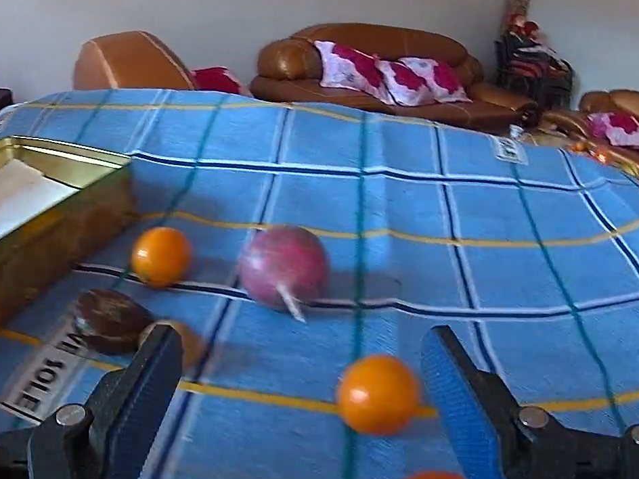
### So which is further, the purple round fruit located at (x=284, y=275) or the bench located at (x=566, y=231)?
I think the bench.

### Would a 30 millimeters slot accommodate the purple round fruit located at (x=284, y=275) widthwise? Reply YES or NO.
NO

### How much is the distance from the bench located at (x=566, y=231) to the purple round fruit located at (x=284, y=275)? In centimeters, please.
Somewhere around 25.6 centimeters.

